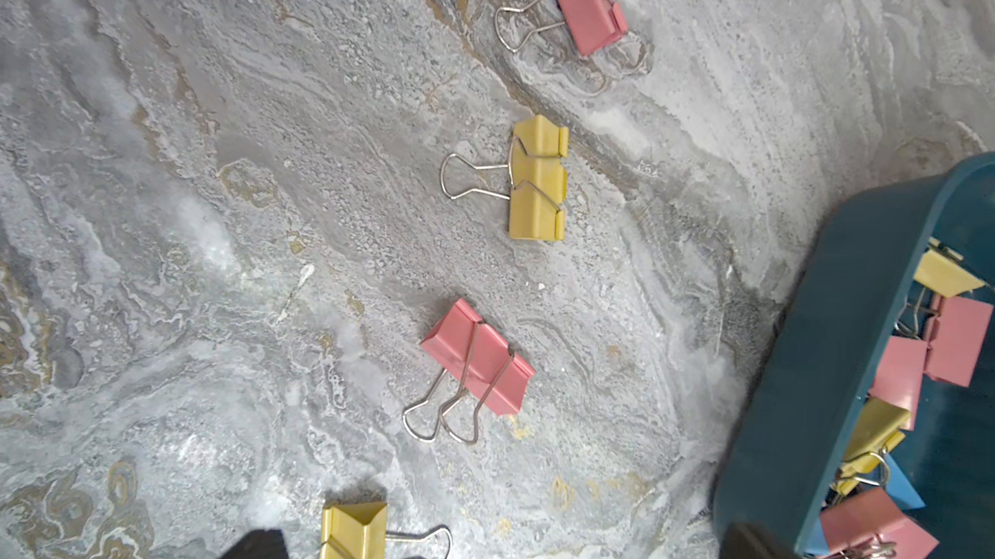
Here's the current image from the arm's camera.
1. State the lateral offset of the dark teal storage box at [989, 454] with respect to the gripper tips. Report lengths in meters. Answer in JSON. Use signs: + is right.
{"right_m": 0.283}
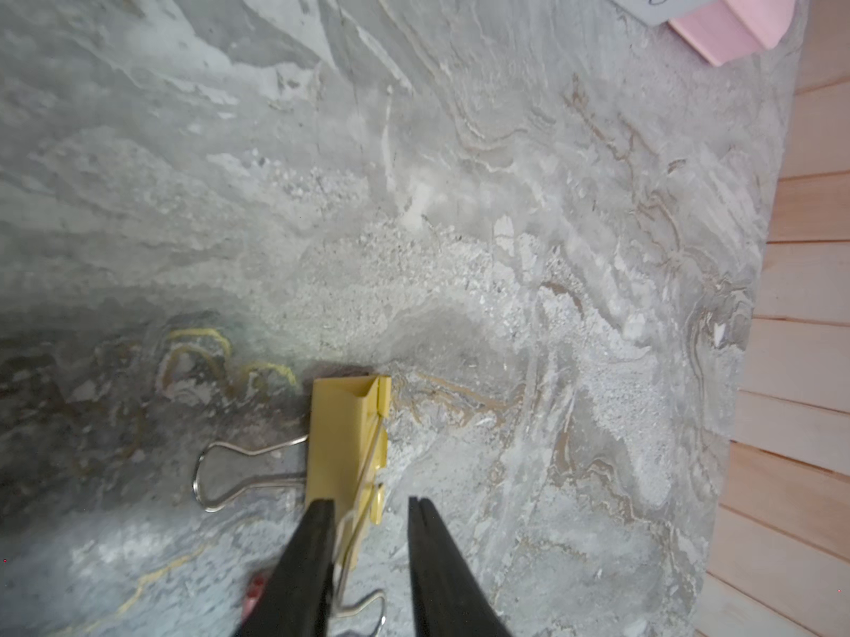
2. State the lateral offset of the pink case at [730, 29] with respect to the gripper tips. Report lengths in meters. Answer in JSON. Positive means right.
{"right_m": 0.184}
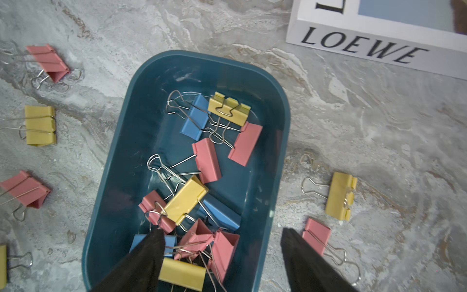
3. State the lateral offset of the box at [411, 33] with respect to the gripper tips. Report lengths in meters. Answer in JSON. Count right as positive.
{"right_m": 0.208}
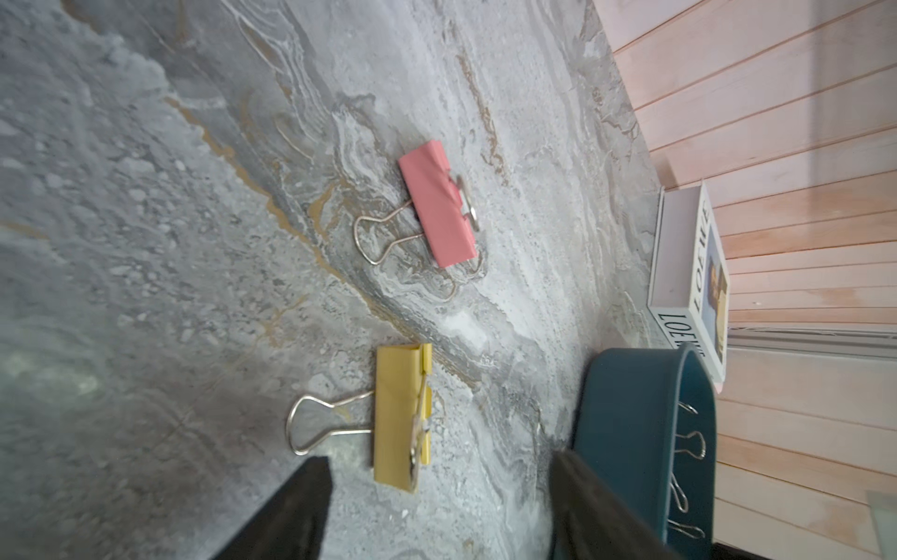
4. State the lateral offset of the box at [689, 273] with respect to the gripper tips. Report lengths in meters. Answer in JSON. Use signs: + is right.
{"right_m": 0.282}
